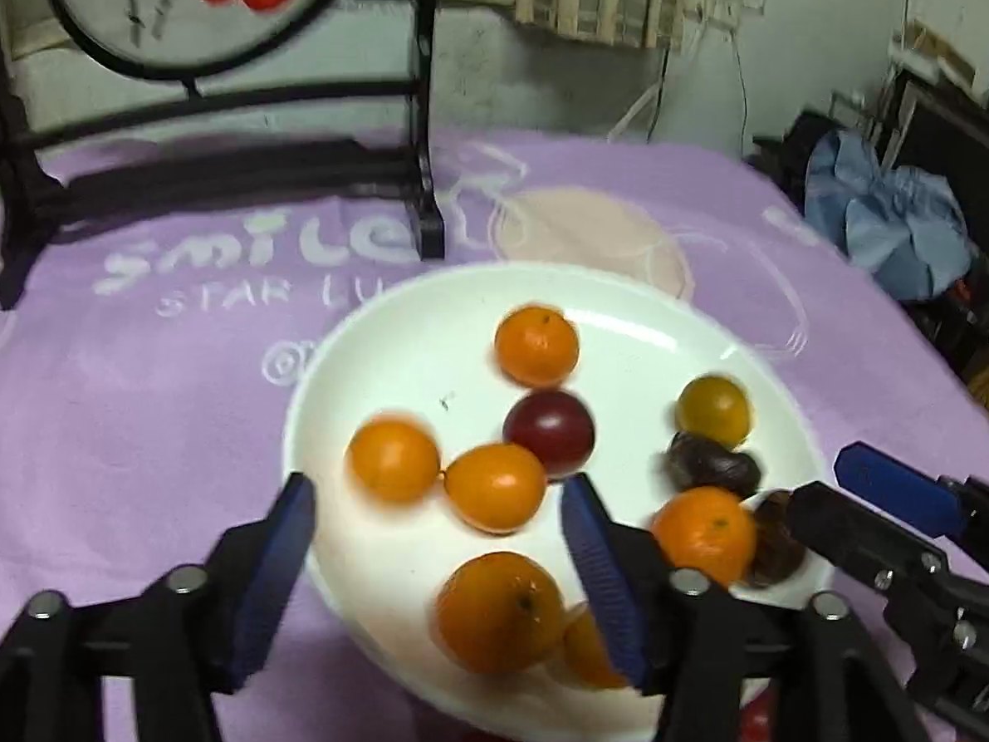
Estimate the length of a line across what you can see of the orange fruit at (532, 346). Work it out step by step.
Physical size ≈ 4.3 cm
Edges: (494, 346), (578, 346)
Size in the image = 578 − 494 = 84 px
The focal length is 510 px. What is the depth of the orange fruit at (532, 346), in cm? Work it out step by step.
Distance = focal length × physical size ÷ size in the image = 510 × 4.3 ÷ 84 = 26.1 cm
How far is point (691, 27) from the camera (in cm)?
87.8
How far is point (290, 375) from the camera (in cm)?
26.3
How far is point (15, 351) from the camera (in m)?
0.253
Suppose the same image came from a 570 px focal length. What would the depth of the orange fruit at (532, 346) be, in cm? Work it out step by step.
Distance = focal length × physical size ÷ size in the image = 570 × 4.3 ÷ 84 = 29.2 cm
